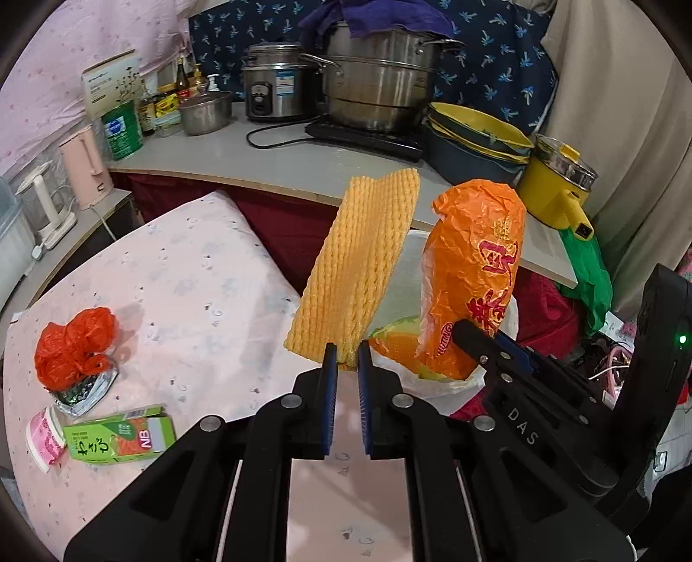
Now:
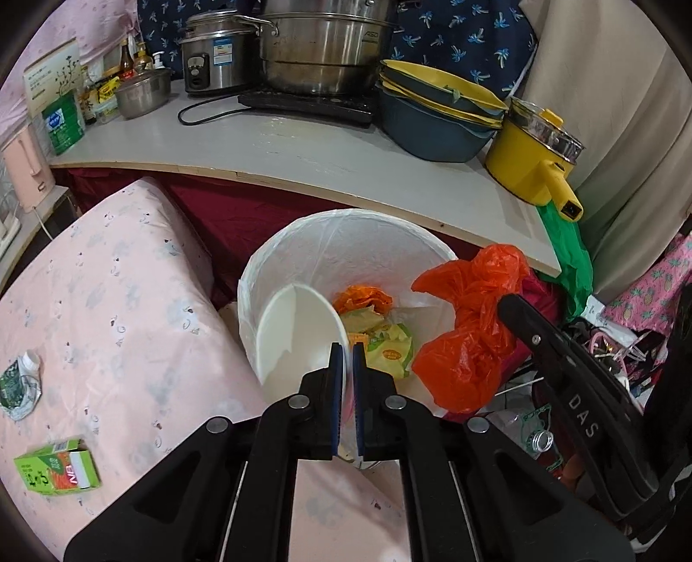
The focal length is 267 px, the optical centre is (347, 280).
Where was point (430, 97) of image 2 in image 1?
[471, 140]
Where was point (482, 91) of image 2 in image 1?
[512, 130]
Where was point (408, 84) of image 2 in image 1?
[453, 128]
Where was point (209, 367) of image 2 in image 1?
hidden
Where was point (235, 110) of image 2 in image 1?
[301, 138]
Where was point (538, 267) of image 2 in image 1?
[558, 280]
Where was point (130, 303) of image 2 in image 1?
[227, 292]
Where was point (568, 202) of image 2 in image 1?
[580, 224]
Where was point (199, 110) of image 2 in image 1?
[264, 134]
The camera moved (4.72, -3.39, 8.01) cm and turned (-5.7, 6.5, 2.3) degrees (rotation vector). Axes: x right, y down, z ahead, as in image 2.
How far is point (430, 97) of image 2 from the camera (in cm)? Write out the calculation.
Same point in image 1: (471, 140)
Lens distortion: too large to triangulate
Estimated depth ≈ 30.3 cm
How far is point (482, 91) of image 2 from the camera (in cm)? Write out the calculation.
Same point in image 1: (512, 130)
Lens distortion: too large to triangulate
Estimated depth ≈ 38.1 cm
